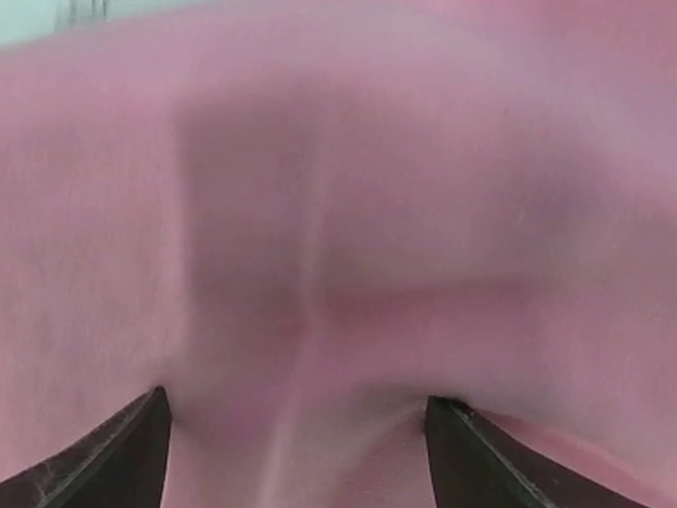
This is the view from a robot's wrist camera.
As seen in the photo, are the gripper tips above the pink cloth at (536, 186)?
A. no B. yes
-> A. no
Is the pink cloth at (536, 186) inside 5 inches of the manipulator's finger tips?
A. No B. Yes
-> B. Yes
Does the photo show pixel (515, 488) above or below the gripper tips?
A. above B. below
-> B. below
